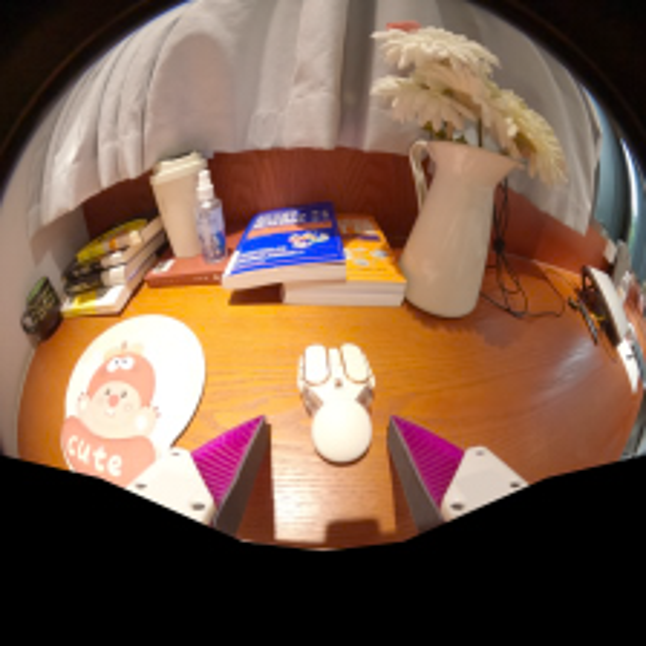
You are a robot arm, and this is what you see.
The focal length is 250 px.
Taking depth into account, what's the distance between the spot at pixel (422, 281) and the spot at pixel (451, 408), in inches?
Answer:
6.1 in
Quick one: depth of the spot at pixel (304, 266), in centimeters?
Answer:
27.3 cm
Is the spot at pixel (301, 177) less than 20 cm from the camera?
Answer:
no
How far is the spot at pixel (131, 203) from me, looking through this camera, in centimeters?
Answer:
36.5 cm
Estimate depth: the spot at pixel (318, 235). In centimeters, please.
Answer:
32.5 cm
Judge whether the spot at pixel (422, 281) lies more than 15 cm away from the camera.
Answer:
yes
